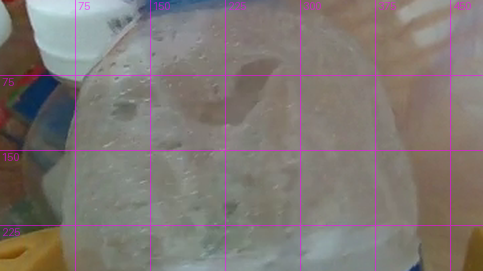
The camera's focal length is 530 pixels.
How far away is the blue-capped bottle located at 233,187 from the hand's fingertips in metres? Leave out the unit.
0.033
